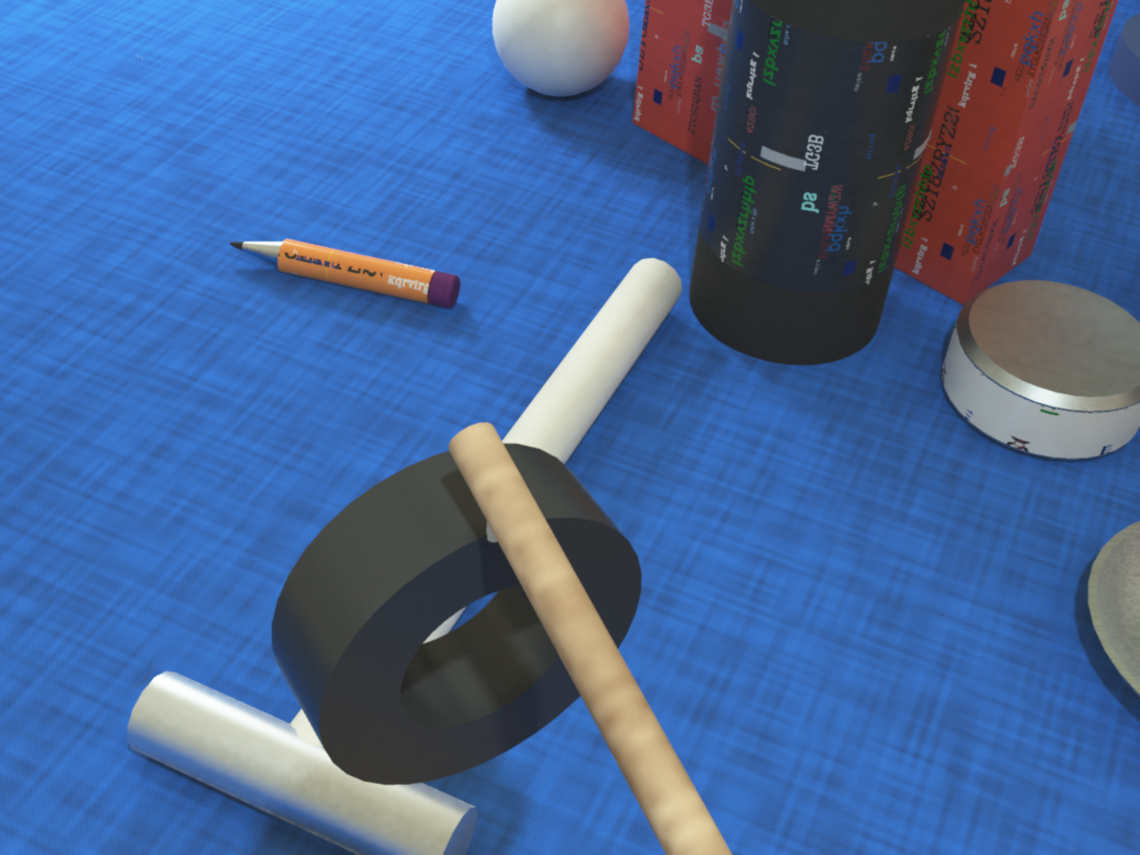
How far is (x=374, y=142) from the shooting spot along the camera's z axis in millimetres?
747

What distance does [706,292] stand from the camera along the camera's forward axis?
641mm

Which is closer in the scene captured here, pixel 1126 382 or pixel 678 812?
pixel 678 812

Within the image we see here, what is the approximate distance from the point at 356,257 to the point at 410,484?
437 mm

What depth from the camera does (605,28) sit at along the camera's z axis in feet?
2.456

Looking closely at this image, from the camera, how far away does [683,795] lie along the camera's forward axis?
187 mm

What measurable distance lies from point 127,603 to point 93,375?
0.419 ft

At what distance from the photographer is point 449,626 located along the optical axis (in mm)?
499

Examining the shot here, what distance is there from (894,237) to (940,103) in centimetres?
7.1

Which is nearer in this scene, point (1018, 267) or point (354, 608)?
point (354, 608)

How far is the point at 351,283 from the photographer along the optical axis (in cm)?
65.0

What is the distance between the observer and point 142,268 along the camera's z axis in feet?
2.156

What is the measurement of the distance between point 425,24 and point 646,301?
307 mm

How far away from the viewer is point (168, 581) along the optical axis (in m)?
0.523

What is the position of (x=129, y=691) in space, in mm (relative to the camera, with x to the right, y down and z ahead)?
(-148, 88, 488)

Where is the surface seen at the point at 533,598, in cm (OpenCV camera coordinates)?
(-0.5, 2.4, 20.1)

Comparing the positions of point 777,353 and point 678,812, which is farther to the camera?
point 777,353
